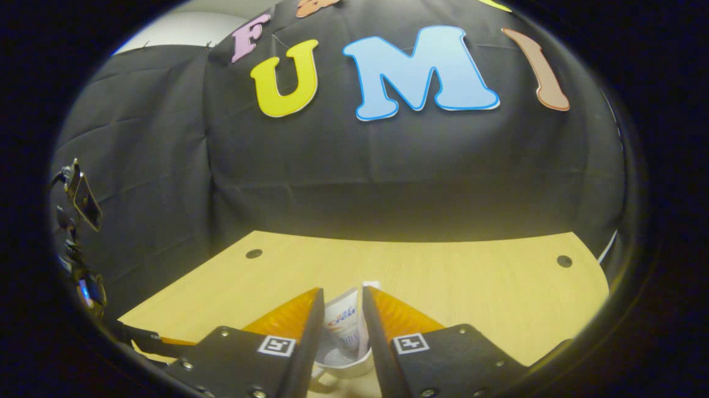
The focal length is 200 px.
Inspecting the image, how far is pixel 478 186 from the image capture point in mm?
393

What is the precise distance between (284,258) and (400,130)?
1.535ft

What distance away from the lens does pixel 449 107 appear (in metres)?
0.356

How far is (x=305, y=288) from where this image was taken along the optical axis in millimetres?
364

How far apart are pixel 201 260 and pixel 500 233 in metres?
1.154

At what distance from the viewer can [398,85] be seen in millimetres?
391

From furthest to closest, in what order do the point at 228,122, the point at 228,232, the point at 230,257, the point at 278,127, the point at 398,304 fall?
the point at 228,232 → the point at 228,122 → the point at 278,127 → the point at 230,257 → the point at 398,304

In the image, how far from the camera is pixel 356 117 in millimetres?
466

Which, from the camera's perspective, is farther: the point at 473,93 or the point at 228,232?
the point at 228,232

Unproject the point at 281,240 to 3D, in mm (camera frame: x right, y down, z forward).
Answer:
(-230, 151, 589)

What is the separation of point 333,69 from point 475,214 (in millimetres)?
571

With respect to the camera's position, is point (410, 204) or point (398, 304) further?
point (410, 204)

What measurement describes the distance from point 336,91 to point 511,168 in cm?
48.8

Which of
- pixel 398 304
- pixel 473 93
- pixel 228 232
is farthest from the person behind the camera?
pixel 228 232

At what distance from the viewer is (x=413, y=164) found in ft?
1.460

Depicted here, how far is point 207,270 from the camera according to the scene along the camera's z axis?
1.354 ft

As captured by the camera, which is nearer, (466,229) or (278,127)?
(466,229)

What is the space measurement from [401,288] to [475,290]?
0.491ft

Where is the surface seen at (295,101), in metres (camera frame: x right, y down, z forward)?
(-0.172, -0.337, 0.517)

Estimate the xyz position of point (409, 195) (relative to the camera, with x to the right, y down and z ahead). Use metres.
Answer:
(0.135, -0.009, 0.475)

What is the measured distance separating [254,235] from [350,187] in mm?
408

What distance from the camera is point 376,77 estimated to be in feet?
1.335

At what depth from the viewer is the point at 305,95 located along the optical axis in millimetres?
500
